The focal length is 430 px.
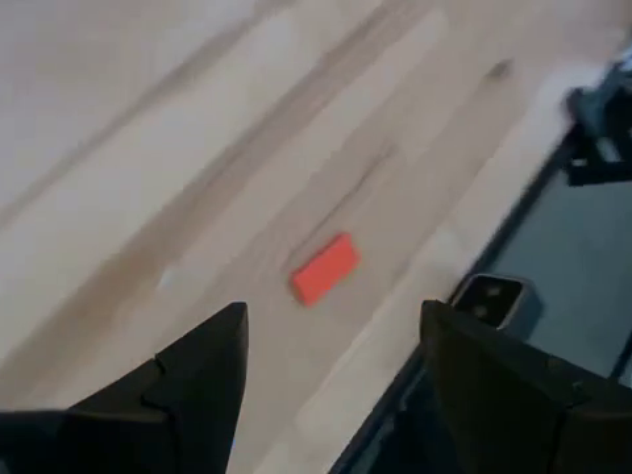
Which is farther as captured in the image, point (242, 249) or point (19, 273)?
point (242, 249)

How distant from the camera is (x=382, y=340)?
0.923 feet

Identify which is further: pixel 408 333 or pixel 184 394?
pixel 408 333

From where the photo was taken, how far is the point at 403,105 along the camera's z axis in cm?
29.3

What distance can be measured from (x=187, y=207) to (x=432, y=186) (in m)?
0.173

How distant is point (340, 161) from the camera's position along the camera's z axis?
266mm

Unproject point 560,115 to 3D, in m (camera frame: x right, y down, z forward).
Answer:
(0.212, -0.106, 0.381)

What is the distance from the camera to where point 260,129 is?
9.46 inches

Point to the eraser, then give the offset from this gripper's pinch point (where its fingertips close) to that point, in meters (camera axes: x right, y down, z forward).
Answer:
[325, 269], offset (0.002, -0.001, 0.145)

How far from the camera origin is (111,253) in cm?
20.0

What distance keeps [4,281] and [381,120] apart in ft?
0.750

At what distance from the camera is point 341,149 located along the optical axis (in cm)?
26.7

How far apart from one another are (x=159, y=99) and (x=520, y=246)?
292 millimetres

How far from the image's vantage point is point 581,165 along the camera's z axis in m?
0.401

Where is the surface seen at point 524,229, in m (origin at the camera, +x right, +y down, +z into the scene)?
(0.169, -0.006, 0.356)

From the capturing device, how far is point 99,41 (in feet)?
0.654

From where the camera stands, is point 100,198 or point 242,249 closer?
point 100,198

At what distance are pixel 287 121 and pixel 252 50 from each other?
44 mm
